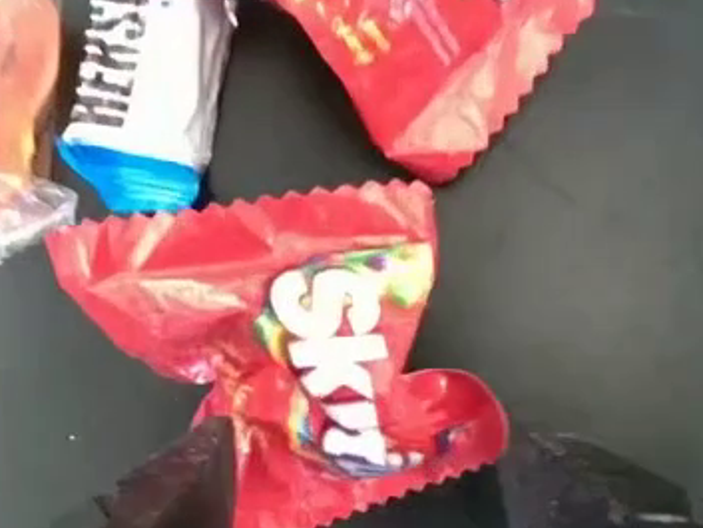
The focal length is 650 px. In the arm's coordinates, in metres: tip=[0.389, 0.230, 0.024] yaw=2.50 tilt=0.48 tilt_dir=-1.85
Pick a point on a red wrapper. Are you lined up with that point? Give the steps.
Red wrapper: pixel (261, 295)
Spot straight below the gripper: (363, 450)
Error right in the image ≈ -0.012 m
Error up in the image ≈ 0.023 m
Image right, in the arm's axes = (cos(yaw), sin(yaw)) = (cos(2.50), sin(2.50)) = (-0.801, 0.598)
Image up, in the arm's axes = (-sin(yaw), cos(yaw)) = (-0.598, -0.801)
Move = error right × image right + error up × image up = -0.012 × (-0.801, 0.598) + 0.023 × (-0.598, -0.801) = (-0.004, -0.026) m
Target = tip + move = (0.389, 0.230) + (-0.004, -0.026) = (0.385, 0.204) m
Length of the move = √((-0.004)² + (-0.026)²) = 0.026 m
Lined up (within 0.02 m)? 0.026 ≥ 0.02, so no
